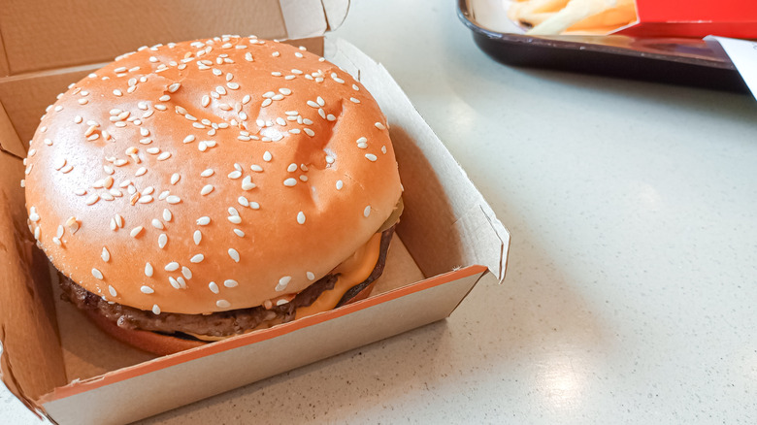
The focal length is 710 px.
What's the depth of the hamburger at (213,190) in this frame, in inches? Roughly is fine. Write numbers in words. Seven inches
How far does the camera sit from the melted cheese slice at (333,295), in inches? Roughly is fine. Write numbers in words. Eight inches
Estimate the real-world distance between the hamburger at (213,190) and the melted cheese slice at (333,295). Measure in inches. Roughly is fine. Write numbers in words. Two inches
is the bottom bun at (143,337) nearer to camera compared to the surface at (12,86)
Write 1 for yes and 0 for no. 1
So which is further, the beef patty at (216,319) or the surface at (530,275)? The surface at (530,275)
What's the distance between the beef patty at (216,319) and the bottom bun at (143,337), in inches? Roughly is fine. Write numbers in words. One inch
